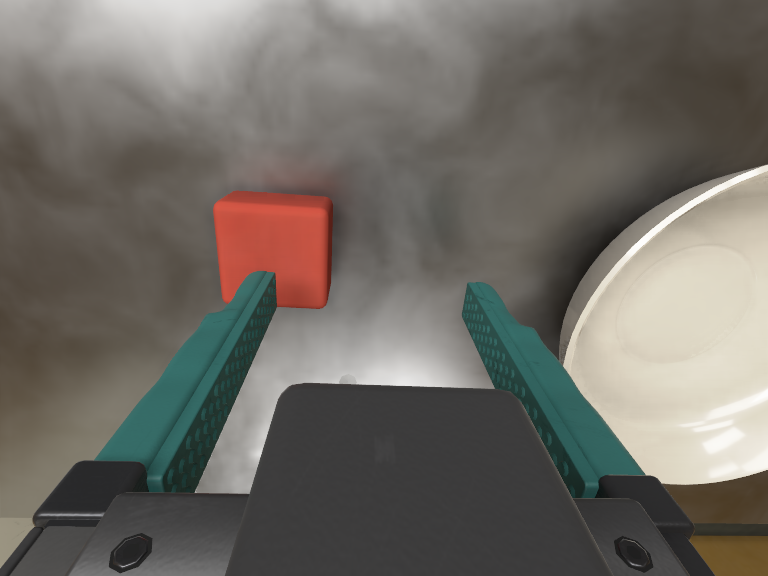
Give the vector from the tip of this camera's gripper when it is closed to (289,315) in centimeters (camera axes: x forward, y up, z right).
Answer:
(5.4, -1.3, -4.9)

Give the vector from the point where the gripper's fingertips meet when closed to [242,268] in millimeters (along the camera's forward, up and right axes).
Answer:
(9, 12, -59)

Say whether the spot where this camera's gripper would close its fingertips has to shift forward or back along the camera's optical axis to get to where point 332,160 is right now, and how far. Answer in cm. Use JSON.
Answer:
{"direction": "forward", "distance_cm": 1.9}

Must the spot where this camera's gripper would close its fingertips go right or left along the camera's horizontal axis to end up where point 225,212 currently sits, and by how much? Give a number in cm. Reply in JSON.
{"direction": "left", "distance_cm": 6.2}

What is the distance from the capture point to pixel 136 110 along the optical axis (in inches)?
6.91

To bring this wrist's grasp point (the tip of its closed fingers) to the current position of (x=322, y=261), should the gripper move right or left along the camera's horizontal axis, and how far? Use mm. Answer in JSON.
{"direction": "left", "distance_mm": 23}

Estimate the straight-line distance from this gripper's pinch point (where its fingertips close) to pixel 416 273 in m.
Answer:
0.053

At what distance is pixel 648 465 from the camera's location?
0.731ft

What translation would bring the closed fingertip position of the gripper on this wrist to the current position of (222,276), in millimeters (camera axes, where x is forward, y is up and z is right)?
(10, 8, -69)

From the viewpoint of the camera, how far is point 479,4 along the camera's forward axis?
0.539 feet

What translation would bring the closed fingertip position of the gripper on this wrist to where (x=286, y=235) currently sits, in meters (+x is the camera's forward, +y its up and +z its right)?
(0.003, 0.026, -0.038)

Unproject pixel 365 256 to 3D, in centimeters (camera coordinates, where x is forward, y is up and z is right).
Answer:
(20.9, 1.7, -1.0)

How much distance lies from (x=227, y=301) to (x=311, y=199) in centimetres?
6.2

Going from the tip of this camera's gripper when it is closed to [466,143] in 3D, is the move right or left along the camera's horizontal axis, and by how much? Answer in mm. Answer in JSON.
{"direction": "right", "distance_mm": 45}

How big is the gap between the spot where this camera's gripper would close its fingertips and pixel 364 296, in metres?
0.051

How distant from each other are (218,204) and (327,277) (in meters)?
0.056

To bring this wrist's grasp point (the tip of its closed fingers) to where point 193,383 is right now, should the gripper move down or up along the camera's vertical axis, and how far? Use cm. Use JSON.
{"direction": "down", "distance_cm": 2.0}

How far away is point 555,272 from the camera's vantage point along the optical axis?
0.218m

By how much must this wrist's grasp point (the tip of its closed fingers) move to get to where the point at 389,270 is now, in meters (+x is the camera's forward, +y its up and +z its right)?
(0.045, 0.012, 0.008)

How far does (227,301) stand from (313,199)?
0.063m
